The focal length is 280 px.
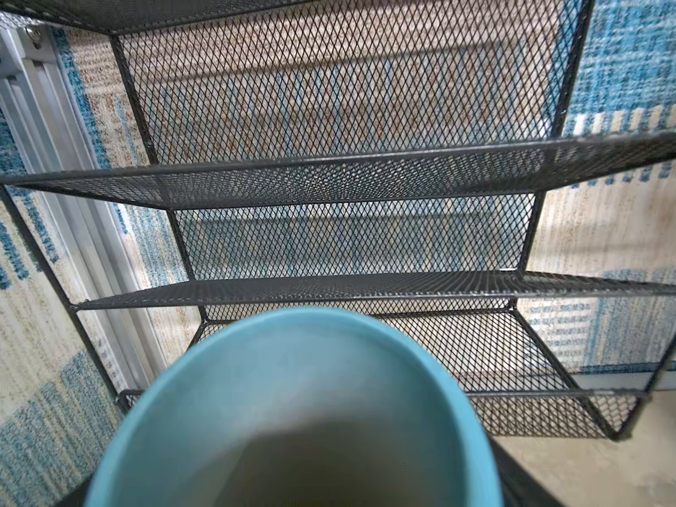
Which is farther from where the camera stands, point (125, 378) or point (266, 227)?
point (125, 378)

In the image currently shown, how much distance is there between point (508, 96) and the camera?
251mm

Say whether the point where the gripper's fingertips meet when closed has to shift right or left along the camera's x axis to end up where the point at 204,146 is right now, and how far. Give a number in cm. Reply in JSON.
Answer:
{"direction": "left", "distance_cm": 10.8}

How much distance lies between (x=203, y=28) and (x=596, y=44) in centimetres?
31.1

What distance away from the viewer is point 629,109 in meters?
0.264

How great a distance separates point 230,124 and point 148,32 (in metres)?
0.085

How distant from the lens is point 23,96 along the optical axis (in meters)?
0.197

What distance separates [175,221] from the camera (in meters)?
0.258

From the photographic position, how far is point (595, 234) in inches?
12.04

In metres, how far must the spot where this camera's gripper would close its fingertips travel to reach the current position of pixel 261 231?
0.206

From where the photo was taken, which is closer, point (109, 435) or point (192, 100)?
point (192, 100)

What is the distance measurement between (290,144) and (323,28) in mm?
87

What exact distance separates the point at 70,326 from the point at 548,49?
18.88 inches

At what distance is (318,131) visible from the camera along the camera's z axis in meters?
0.249

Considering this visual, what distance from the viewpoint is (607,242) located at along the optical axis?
309 mm

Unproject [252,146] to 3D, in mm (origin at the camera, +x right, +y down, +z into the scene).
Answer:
(-77, -90, 245)

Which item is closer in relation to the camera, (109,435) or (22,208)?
(22,208)

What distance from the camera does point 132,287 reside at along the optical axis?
0.288 m

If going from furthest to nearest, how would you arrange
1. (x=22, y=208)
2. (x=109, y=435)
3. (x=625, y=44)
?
1. (x=109, y=435)
2. (x=625, y=44)
3. (x=22, y=208)

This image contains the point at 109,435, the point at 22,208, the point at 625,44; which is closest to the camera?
the point at 22,208

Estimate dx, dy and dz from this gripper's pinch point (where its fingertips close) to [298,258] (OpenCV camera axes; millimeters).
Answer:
(-32, -44, 198)

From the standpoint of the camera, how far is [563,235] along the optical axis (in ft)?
0.999

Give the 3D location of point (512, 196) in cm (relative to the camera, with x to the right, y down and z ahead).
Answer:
(16.1, -5.1, 28.3)

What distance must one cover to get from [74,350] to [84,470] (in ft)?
0.365

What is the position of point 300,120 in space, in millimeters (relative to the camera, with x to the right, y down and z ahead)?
(-34, -109, 244)

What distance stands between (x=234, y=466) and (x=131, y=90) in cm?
25.0

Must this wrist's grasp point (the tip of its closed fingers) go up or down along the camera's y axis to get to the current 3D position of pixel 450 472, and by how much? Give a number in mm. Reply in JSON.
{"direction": "up", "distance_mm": 17}
